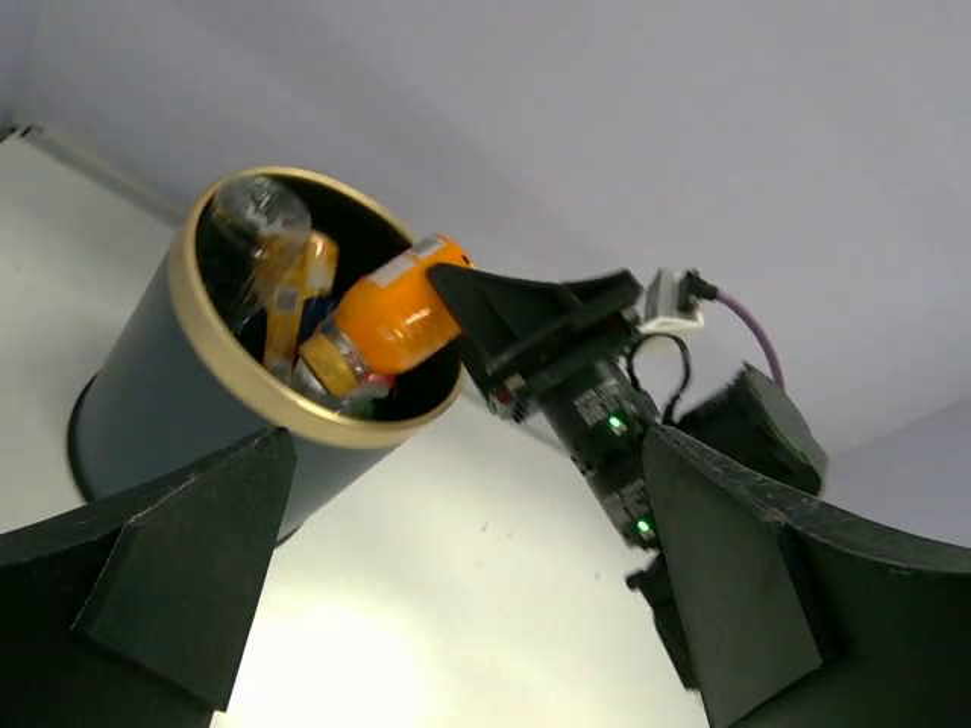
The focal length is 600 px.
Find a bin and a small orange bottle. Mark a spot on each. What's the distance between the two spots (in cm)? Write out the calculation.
Bin: at (176, 393), depth ≈ 36.4 cm
Small orange bottle: at (392, 322), depth ≈ 36.0 cm
Gap in the image plane ≈ 14.1 cm
Depth gap = 36.4 - 36.0 = 0.4 cm
Total distance = √(gap in the image plane² + depth gap²) = √(14.1² + 0.4²) = 14.1 cm
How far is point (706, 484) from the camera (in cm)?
11.0
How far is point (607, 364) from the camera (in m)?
0.337
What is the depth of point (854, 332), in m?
0.794
